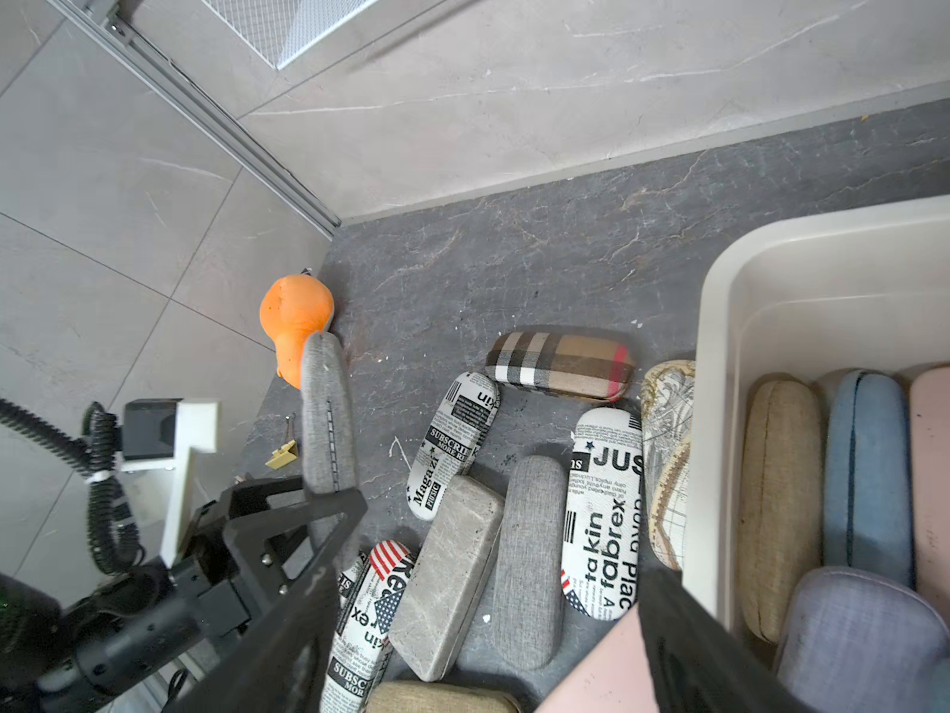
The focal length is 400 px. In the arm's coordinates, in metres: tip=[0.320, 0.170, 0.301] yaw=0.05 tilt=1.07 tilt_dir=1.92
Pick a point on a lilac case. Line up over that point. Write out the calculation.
Lilac case: pixel (857, 636)
Spot straight below the gripper: (667, 601)
Offset right in the image ≈ 0.097 m
Offset up in the image ≈ -0.014 m
Image right, in the arm's axes = (cos(yaw), sin(yaw)) = (cos(0.05), sin(0.05)) = (0.999, 0.050)
Image up, in the arm's axes = (-sin(yaw), cos(yaw)) = (-0.050, 0.999)
Move = offset right × image right + offset up × image up = 0.097 × (0.999, 0.050) + (-0.014) × (-0.050, 0.999) = (0.098, -0.009) m
Target = tip + move = (0.320, 0.170) + (0.098, -0.009) = (0.418, 0.161) m
Distance to move = √(0.098² + (-0.009)²) = 0.098 m
Lined up to begin with (within 0.02 m)? 0.098 ≥ 0.02, so no
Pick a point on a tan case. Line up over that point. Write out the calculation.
Tan case: pixel (780, 505)
Spot straight below the gripper: (667, 601)
Offset right in the image ≈ 0.085 m
Offset up in the image ≈ 0.048 m
Image right, in the arm's axes = (cos(yaw), sin(yaw)) = (cos(0.05), sin(0.05)) = (0.999, 0.050)
Image up, in the arm's axes = (-sin(yaw), cos(yaw)) = (-0.050, 0.999)
Move = offset right × image right + offset up × image up = 0.085 × (0.999, 0.050) + 0.048 × (-0.050, 0.999) = (0.083, 0.052) m
Target = tip + move = (0.320, 0.170) + (0.083, 0.052) = (0.403, 0.222) m
Distance to move = √(0.083² + 0.052²) = 0.098 m
Lined up to begin with (within 0.02 m)? 0.098 ≥ 0.02, so no
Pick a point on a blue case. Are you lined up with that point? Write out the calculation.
Blue case: pixel (866, 476)
Spot straight below the gripper: (667, 601)
Offset right in the image ≈ 0.132 m
Offset up in the image ≈ 0.059 m
Image right, in the arm's axes = (cos(yaw), sin(yaw)) = (cos(0.05), sin(0.05)) = (0.999, 0.050)
Image up, in the arm's axes = (-sin(yaw), cos(yaw)) = (-0.050, 0.999)
Move = offset right × image right + offset up × image up = 0.132 × (0.999, 0.050) + 0.059 × (-0.050, 0.999) = (0.129, 0.066) m
Target = tip + move = (0.320, 0.170) + (0.129, 0.066) = (0.449, 0.236) m
Distance to move = √(0.129² + 0.066²) = 0.145 m
Lined up (within 0.02 m)? 0.145 ≥ 0.02, so no
